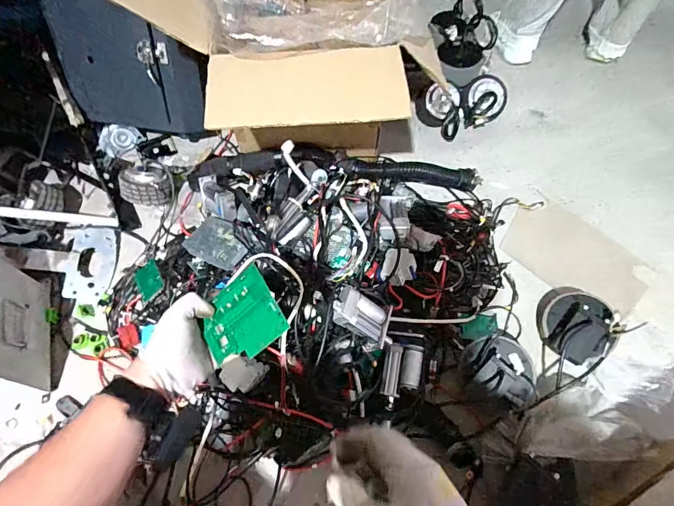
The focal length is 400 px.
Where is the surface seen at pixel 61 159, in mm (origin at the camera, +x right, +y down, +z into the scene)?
(-746, -251, 1093)

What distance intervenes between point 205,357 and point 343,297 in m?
0.332

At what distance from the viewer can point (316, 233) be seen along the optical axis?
850mm

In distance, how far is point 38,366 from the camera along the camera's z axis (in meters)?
0.828

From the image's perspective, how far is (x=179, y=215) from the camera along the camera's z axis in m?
1.065

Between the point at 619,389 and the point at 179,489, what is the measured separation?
879 mm

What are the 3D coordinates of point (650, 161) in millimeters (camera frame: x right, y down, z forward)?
(817, -238, 1039)

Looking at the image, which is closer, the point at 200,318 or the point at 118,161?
the point at 200,318

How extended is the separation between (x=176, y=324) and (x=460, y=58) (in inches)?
43.85

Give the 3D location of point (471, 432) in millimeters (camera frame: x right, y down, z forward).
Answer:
(264, 353, 777)

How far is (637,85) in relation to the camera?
47.89 inches

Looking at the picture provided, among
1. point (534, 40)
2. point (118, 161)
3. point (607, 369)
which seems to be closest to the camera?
point (607, 369)

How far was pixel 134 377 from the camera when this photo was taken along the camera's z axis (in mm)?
422

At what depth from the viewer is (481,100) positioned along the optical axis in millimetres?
1075

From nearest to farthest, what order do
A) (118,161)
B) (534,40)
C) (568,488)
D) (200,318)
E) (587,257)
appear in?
(200,318)
(568,488)
(587,257)
(118,161)
(534,40)

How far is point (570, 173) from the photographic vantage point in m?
1.060

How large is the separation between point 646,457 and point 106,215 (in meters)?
1.319

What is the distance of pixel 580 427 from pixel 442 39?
3.328ft

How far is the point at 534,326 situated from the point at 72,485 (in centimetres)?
86.1

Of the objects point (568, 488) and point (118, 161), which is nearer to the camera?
point (568, 488)

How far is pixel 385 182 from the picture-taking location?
3.257 feet

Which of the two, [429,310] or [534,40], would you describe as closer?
[429,310]

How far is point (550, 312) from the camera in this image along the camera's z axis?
83.5 cm
